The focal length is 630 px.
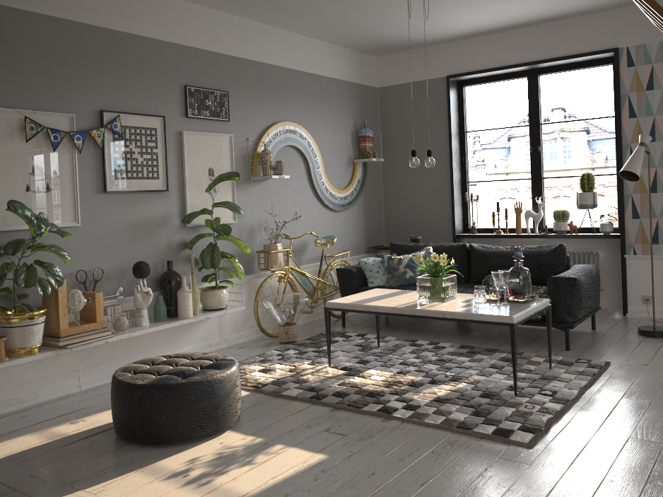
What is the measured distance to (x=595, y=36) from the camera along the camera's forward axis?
241 inches

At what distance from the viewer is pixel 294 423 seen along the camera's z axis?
3.64 m

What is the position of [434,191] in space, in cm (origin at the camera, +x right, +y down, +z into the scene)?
(121, -67, 734)

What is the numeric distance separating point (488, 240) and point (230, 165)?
329 cm

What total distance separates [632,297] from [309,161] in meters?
3.49

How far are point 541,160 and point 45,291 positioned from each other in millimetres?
5129

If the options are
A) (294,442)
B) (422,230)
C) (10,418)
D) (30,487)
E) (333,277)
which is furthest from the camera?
(422,230)

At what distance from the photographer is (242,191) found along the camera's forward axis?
5777 mm

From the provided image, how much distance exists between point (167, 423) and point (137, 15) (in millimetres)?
3173

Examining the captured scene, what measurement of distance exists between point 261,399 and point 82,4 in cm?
306

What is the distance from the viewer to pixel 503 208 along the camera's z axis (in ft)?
127

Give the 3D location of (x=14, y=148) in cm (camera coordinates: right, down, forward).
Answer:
(-207, -65, 404)

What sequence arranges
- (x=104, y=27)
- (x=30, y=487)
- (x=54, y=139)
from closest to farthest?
(x=30, y=487) < (x=54, y=139) < (x=104, y=27)

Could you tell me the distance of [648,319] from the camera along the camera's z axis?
598 centimetres

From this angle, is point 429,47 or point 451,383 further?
point 429,47

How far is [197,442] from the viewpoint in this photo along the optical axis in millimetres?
3421

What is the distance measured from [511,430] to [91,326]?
9.04ft

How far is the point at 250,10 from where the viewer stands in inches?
217

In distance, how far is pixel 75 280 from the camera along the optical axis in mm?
4440

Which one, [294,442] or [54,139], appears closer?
[294,442]

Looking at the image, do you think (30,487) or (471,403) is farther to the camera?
(471,403)

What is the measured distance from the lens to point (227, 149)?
5.58 meters

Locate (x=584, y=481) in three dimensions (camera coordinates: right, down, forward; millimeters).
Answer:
(1102, 1011, 2790)
